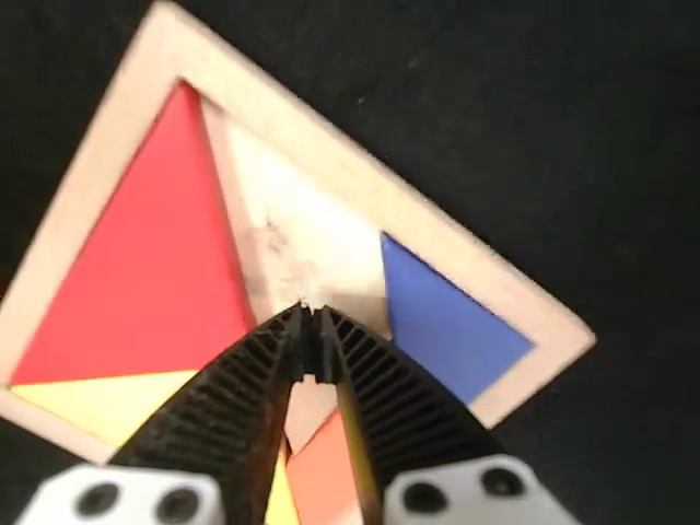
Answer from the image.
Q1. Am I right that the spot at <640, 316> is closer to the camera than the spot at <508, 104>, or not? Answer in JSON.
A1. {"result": false}

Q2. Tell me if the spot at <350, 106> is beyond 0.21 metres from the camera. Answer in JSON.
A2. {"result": false}

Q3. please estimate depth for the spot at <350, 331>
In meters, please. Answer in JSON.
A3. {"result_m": 0.119}

